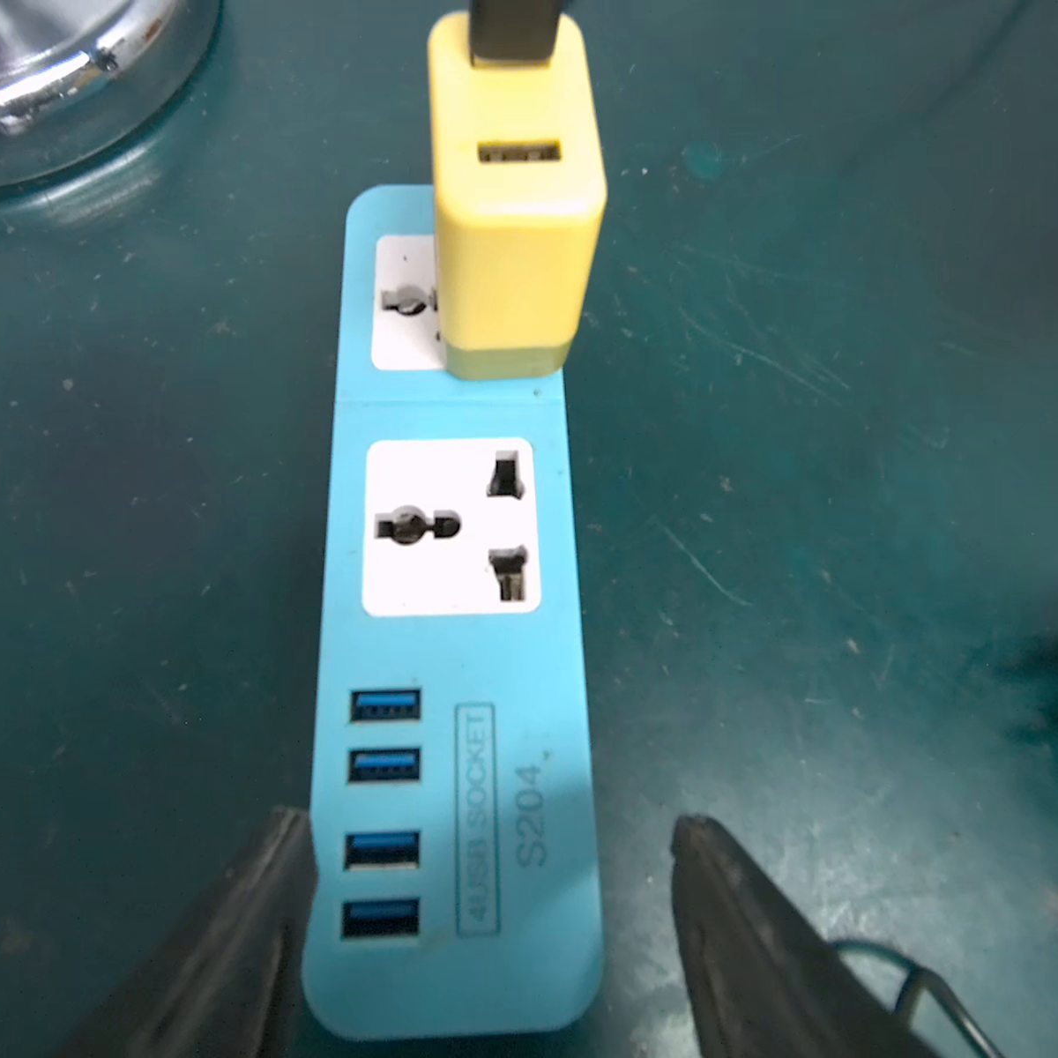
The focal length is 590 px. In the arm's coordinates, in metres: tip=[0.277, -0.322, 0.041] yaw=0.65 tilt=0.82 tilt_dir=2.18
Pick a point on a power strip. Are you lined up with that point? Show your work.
Power strip: pixel (453, 942)
Where the gripper would land if it went straight down: (498, 851)
Gap right in the image ≈ -0.007 m
Gap up in the image ≈ -0.011 m
Image right, in the arm's axes = (cos(yaw), sin(yaw)) = (cos(0.65), sin(0.65)) = (0.796, 0.605)
Image up, in the arm's axes = (-sin(yaw), cos(yaw)) = (-0.605, 0.796)
Move = gap right · image right + gap up · image up = -0.007 · (0.796, 0.605) + (-0.011) · (-0.605, 0.796) = (0.001, -0.013) m
Goal = tip + move = (0.277, -0.322) + (0.001, -0.013) = (0.278, -0.335) m
Distance to move = √(0.001² + (-0.013)²) = 0.013 m
Lined up (within 0.02 m)? 0.013 < 0.02, so yes
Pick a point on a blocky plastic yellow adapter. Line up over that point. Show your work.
Blocky plastic yellow adapter: pixel (517, 156)
Where the gripper would land if it went straight down: (498, 851)
Gap right in the image ≈ 0.001 m
Gap up in the image ≈ 0.094 m
Image right, in the arm's axes = (cos(yaw), sin(yaw)) = (cos(0.65), sin(0.65)) = (0.796, 0.605)
Image up, in the arm's axes = (-sin(yaw), cos(yaw)) = (-0.605, 0.796)
Move = gap right · image right + gap up · image up = 0.001 · (0.796, 0.605) + 0.094 · (-0.605, 0.796) = (-0.056, 0.075) m
Goal = tip + move = (0.277, -0.322) + (-0.056, 0.075) = (0.221, -0.247) m
Distance to move = √((-0.056)² + 0.075²) = 0.094 m
Lined up already (within 0.02 m)? 0.094 ≥ 0.02, so no
